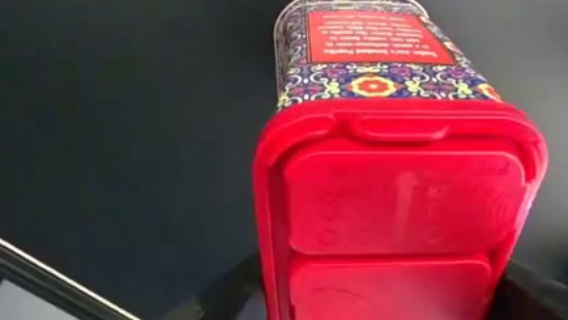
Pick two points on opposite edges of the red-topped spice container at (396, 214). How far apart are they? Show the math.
Physical size ~ 5.0 cm
Edges: (253, 184), (541, 184)
Size in pixels = 541 - 253 = 288 px
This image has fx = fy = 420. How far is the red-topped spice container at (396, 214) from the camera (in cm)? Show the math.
Depth = focal length * physical size / size in pixels = 420 * 5.0 / 288 = 7.3 cm
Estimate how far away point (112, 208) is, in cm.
20.6
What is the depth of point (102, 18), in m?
0.16
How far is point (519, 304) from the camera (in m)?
0.08
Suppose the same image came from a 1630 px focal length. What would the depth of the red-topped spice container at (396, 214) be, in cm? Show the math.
Depth = focal length * physical size / size in pixels = 1630 * 5.0 / 288 = 28.3 cm
